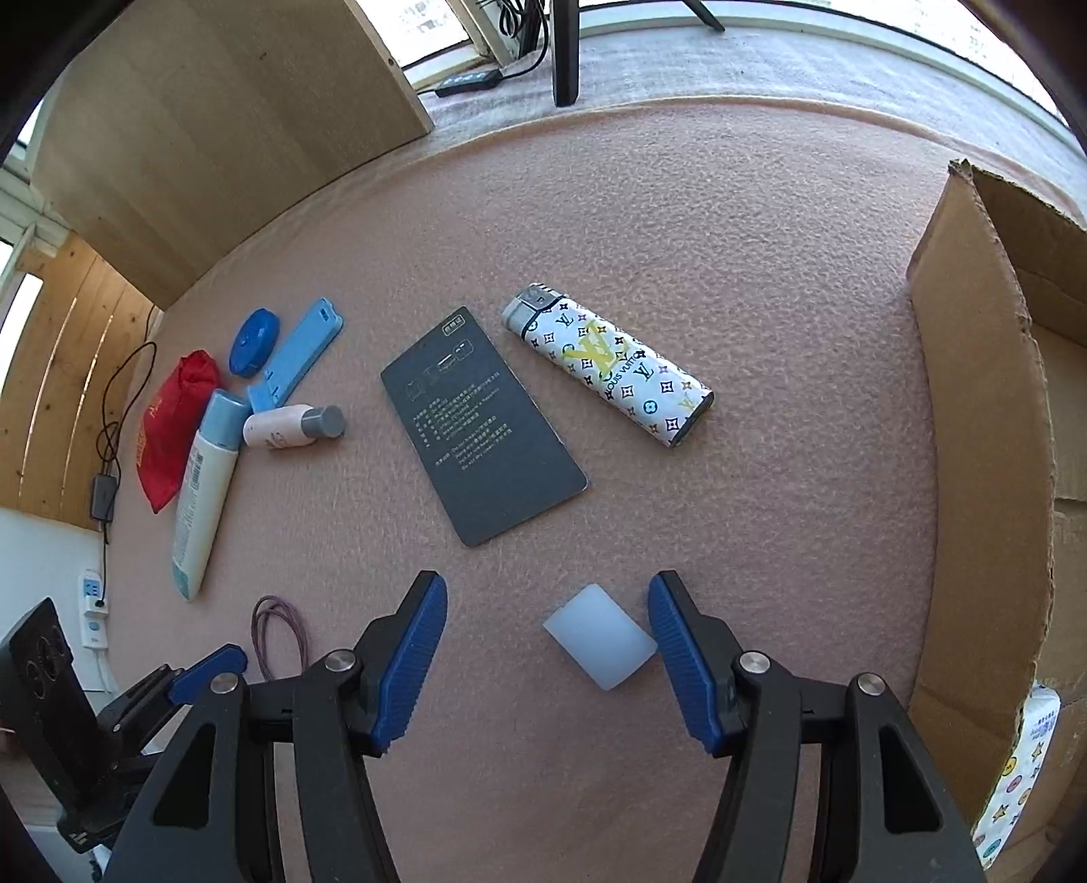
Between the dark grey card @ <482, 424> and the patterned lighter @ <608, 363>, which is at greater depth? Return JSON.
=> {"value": "dark grey card"}
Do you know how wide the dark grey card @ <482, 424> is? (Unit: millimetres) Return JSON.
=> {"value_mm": 50}
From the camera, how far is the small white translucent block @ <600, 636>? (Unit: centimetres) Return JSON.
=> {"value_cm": 11.5}
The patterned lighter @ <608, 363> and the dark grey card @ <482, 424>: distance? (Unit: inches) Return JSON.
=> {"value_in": 2.1}
